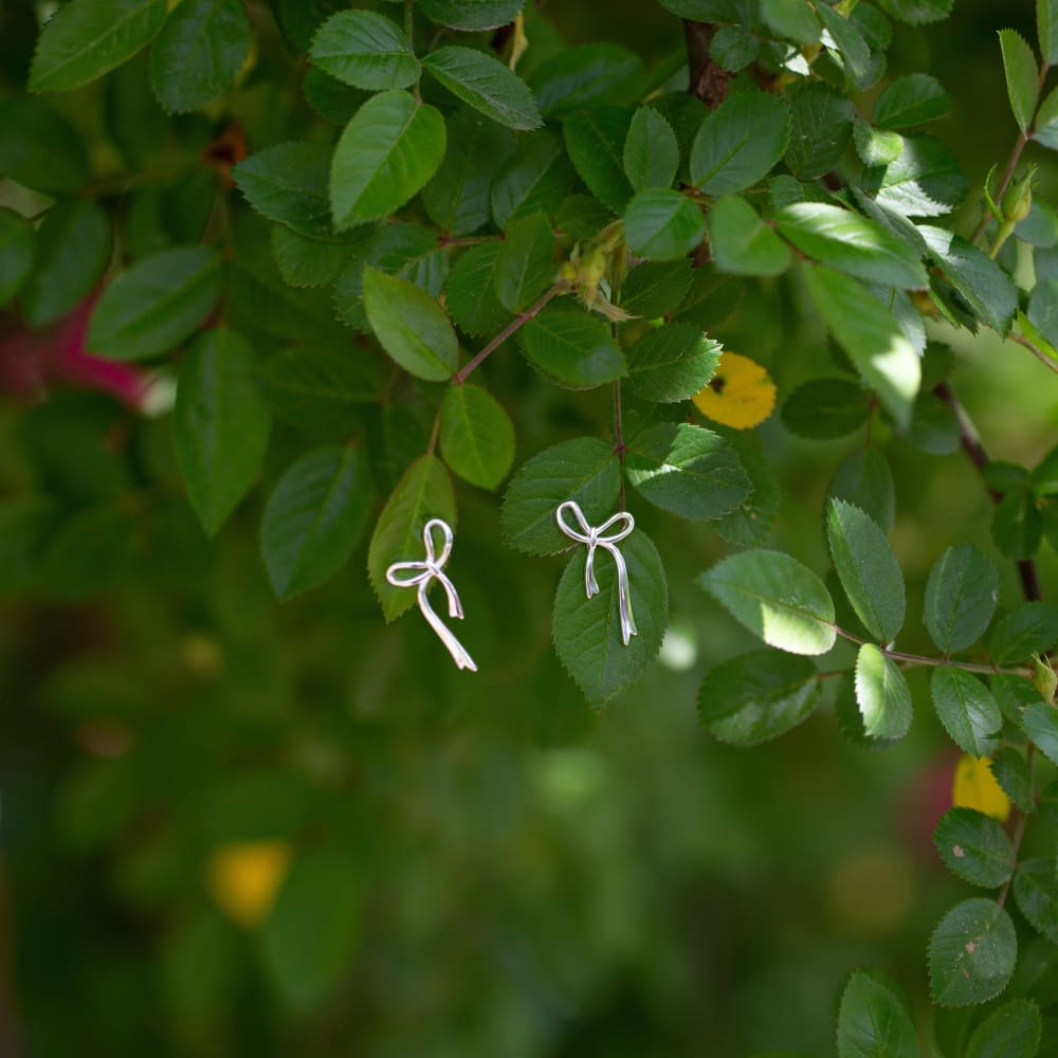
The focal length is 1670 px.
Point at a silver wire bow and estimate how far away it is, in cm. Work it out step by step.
Position in the image: (423, 587)
Endpoints: (423, 527), (460, 668)
Size in pixels = sqrt((460 - 423)^2 + (668 - 527)^2) = 146 px
Actual size ≈ 2.9 cm
Depth = focal length * actual size / size in pixels = 1670 * 2.9 / 146 = 33.2 cm
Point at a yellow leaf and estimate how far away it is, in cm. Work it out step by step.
Position in the image: (737, 393)
Endpoints: (694, 404), (774, 384)
Size in pixels = sqrt((774 - 694)^2 + (404 - 384)^2) = 82 px
Actual size ≈ 1.8 cm
Depth = focal length * actual size / size in pixels = 1670 * 1.8 / 82 = 36.7 cm
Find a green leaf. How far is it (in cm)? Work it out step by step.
Position in the image: (218, 424)
Endpoints: (212, 534), (220, 329)
Size in pixels = sqrt((220 - 212)^2 + (534 - 329)^2) = 205 px
Actual size ≈ 4.8 cm
Depth = focal length * actual size / size in pixels = 1670 * 4.8 / 205 = 39.1 cm
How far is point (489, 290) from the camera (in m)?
0.335
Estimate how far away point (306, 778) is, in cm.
55.5
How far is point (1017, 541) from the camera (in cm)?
36.9
